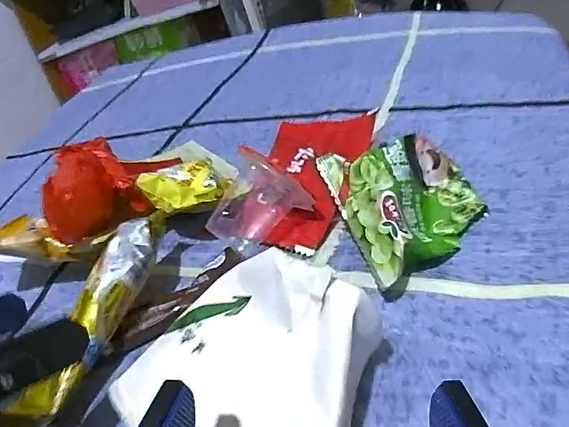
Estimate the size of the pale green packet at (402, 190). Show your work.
True size ~ 5.3 cm
Endpoints: (378, 146), (439, 257)
Size in the image = sqrt((439 - 378)**2 + (257 - 146)**2) = 127 px
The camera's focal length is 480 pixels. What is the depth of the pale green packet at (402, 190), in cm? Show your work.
Distance from the camera = focal length * true size / size in the image = 480 * 5.3 / 127 = 20.0 cm
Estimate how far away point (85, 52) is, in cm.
114.7
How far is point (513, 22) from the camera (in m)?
0.37
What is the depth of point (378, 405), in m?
0.16
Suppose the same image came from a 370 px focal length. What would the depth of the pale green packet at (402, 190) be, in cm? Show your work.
Distance from the camera = focal length * true size / size in the image = 370 * 5.3 / 127 = 15.4 cm
